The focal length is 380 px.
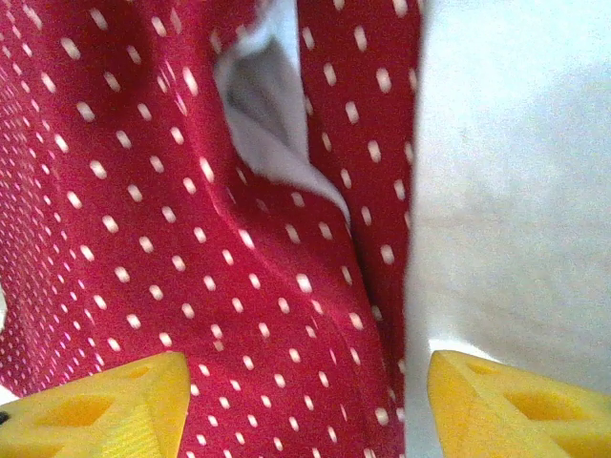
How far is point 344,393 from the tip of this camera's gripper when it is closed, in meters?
0.036

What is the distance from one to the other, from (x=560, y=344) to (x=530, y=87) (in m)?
0.060

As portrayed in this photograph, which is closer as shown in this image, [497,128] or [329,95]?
[497,128]

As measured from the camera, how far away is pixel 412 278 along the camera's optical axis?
0.347 ft

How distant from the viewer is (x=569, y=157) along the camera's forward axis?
7.9 centimetres

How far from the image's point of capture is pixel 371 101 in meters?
0.099

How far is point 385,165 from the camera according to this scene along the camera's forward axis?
0.102 metres

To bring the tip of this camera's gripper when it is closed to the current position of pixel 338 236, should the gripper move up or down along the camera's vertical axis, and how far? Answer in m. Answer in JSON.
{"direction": "up", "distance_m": 0.033}

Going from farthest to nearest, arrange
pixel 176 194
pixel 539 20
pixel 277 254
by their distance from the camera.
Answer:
pixel 176 194 > pixel 277 254 > pixel 539 20

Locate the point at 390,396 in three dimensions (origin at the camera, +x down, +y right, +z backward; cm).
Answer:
(5.0, 2.7, -11.3)

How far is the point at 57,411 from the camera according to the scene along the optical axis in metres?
0.068

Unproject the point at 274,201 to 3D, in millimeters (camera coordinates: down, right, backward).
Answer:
(-8, -8, -108)

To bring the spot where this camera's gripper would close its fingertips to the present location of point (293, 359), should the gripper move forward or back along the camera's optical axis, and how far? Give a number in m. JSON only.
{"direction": "forward", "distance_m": 0.035}

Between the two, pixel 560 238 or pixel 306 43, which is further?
pixel 306 43

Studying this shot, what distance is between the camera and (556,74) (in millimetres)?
77

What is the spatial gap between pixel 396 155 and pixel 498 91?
2.7 centimetres

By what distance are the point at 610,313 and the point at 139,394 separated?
9.9 cm

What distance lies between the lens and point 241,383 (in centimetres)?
13.5

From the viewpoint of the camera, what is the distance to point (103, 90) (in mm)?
125

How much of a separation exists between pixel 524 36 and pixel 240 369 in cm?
12.7

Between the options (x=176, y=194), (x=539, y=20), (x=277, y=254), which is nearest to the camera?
(x=539, y=20)

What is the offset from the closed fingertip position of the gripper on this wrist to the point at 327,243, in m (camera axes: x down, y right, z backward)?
(-0.031, 0.006, -0.012)

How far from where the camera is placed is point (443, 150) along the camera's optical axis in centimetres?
9.3

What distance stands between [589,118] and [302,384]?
10.9 centimetres

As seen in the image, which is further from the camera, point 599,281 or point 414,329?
point 414,329

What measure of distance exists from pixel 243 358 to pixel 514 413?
0.303 feet

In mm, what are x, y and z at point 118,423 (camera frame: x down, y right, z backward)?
(32, -30, -62)
